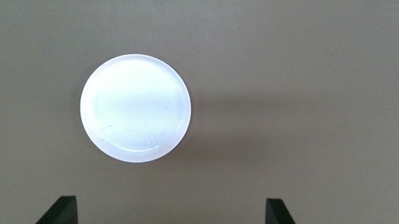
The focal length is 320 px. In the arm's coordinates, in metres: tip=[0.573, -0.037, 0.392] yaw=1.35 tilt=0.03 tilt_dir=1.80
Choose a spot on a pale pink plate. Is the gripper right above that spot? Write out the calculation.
Pale pink plate: at (135, 107)
Going straight down, the gripper lands at: (181, 101)
Offset right in the image ≈ -0.078 m
Offset up in the image ≈ -0.009 m
Image right, in the arm's axes = (cos(yaw), sin(yaw)) = (cos(1.35), sin(1.35)) = (0.219, 0.976)
Image up, in the arm's axes = (-sin(yaw), cos(yaw)) = (-0.976, 0.219)
Move = offset right × image right + offset up × image up = -0.078 × (0.219, 0.976) + (-0.009) × (-0.976, 0.219) = (-0.008, -0.078) m
New position = tip + move = (0.573, -0.037) + (-0.008, -0.078) = (0.565, -0.115) m
Length of the move = √((-0.008)² + (-0.078)²) = 0.078 m
Lined up (within 0.02 m)? 0.078 ≥ 0.02, so no
